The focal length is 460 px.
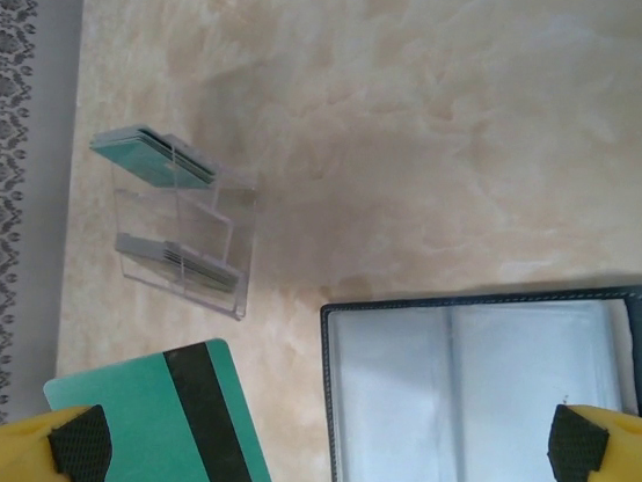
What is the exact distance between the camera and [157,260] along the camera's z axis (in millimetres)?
296

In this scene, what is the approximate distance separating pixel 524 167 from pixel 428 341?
8.5cm

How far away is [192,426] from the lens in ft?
0.44

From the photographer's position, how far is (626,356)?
148 millimetres

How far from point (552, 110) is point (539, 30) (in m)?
0.04

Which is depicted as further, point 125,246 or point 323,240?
point 125,246

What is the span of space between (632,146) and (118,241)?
1.059 feet

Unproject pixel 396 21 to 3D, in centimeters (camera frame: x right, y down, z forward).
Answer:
(4.0, -11.5, 24.1)

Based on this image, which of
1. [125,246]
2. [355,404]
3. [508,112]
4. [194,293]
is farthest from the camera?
[194,293]

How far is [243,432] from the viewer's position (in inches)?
5.50

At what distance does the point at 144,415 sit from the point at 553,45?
0.20 meters

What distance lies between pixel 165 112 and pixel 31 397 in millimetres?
521

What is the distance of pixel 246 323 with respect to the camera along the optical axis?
0.32 metres

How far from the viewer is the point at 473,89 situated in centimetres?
20.7

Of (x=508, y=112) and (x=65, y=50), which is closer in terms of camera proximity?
(x=508, y=112)

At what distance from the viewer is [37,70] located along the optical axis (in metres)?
0.67

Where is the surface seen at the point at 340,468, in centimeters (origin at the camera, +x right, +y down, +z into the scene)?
(1.0, 12.0, 23.6)

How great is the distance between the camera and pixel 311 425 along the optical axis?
0.871 ft

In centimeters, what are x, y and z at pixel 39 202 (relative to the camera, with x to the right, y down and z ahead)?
(-41.4, -5.7, 67.4)

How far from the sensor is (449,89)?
0.22 metres

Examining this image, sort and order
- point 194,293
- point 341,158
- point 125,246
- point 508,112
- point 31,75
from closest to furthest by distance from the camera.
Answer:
point 508,112 < point 341,158 < point 125,246 < point 194,293 < point 31,75

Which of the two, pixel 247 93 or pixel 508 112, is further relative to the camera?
pixel 247 93

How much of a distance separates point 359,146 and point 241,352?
165 mm
